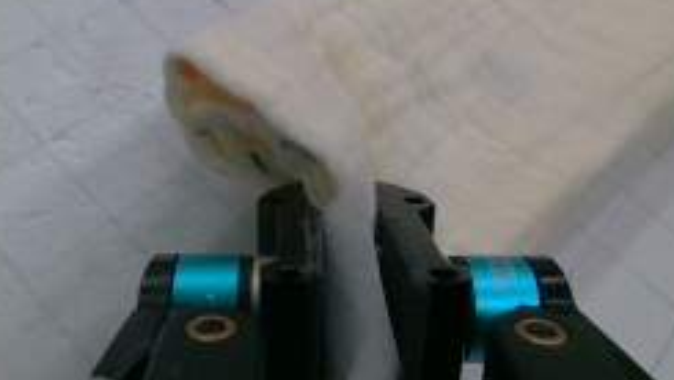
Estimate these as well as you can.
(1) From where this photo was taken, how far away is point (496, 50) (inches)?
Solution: 6.4 inches.
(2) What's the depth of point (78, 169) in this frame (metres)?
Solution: 0.116 metres.
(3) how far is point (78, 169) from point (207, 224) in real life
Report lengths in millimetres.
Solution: 29 millimetres.
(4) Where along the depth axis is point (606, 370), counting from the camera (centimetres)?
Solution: 6.6 centimetres.
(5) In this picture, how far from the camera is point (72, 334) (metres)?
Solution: 0.099 metres.
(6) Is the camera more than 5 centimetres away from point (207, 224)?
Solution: Yes.
